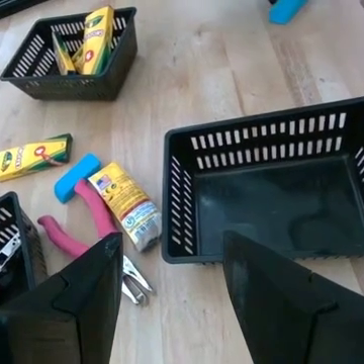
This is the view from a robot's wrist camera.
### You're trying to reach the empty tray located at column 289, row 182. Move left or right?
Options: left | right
right

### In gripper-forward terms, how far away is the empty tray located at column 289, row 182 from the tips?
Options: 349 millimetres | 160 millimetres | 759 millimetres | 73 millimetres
160 millimetres

